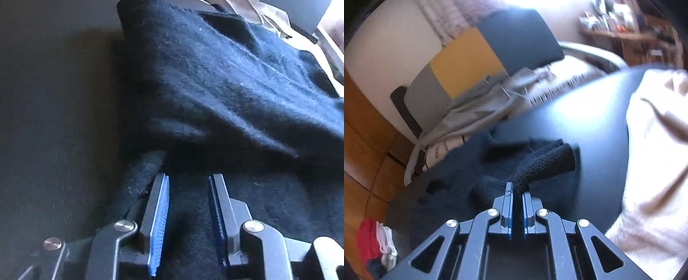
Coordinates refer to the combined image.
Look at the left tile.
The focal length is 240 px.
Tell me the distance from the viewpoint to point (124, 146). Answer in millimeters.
The camera is 143 mm from point (124, 146).
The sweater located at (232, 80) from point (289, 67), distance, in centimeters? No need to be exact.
Close to 19 cm.
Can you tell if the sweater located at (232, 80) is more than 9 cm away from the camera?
Yes
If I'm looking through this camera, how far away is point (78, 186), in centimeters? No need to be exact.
I'd say 12 cm.
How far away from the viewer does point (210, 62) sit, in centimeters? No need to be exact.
Close to 15 cm.
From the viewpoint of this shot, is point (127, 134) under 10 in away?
Yes
